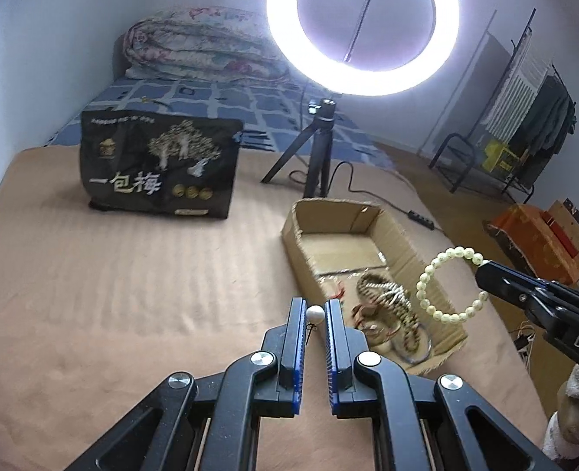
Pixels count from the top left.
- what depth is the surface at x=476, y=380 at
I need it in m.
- 0.289 m from the camera.
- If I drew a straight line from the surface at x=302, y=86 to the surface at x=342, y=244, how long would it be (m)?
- 1.160 m
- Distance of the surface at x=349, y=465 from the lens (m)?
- Close to 0.190 m.
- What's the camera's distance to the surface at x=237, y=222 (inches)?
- 15.7 in.
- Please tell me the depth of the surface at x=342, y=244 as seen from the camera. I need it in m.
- The camera is 0.416 m from the surface at x=342, y=244.
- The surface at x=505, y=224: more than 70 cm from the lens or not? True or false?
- true
